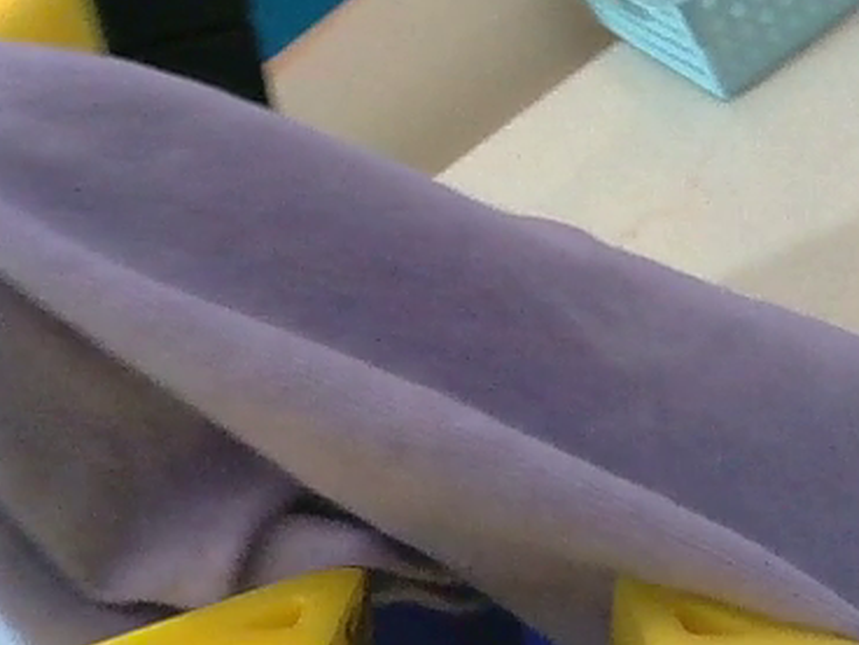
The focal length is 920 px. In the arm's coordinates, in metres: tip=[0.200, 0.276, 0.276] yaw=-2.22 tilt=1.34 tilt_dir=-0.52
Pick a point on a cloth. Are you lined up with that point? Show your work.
Cloth: at (190, 354)
Where the gripper would land if it went straight down: (491, 613)
Error right in the image ~ -0.003 m
Error up in the image ~ 0.003 m
Image right, in the arm's axes = (cos(yaw), sin(yaw)) = (cos(-2.22), sin(-2.22)) = (-0.605, -0.797)
Image up, in the arm's axes = (-sin(yaw), cos(yaw)) = (0.797, -0.605)
Move = error right * image right + error up * image up = -0.003 * (-0.605, -0.797) + 0.003 * (0.797, -0.605) = (0.004, 0.001) m
New position = tip + move = (0.200, 0.276) + (0.004, 0.001) = (0.204, 0.277) m
Length of the move = sqrt(0.004**2 + 0.001**2) = 0.004 m
Lined up (within 0.02 m)? 0.004 < 0.02, so yes
